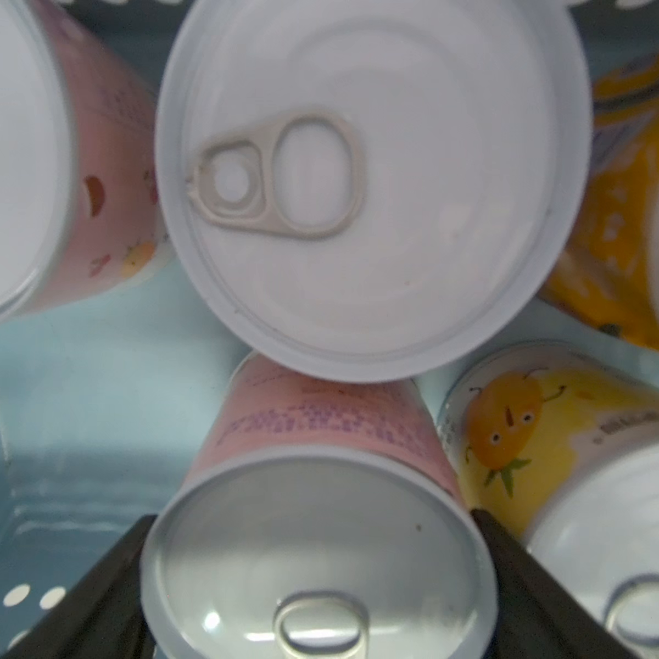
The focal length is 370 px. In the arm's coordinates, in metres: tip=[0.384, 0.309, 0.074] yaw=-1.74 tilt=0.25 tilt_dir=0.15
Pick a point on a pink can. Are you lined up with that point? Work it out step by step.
Pink can: pixel (314, 548)
Where the gripper would land: (312, 532)
Error right in the picture: about 0.002 m
Error up in the picture: about 0.016 m (as if seen from straight overhead; perspective puts the point's pixel below the landing spot)
Picture right, in the arm's axes = (cos(yaw), sin(yaw)) = (cos(-1.74), sin(-1.74)) = (-0.168, -0.986)
Picture up, in the arm's axes = (-sin(yaw), cos(yaw)) = (0.986, -0.168)
Move = error right * picture right + error up * picture up = 0.002 * (-0.168, -0.986) + 0.016 * (0.986, -0.168) = (0.015, -0.005) m
Target = tip + move = (0.384, 0.309) + (0.015, -0.005) = (0.399, 0.304) m
Length of the move = sqrt(0.015^2 + (-0.005)^2) = 0.016 m
Lined up (within 0.02 m)? 0.016 < 0.02, so yes
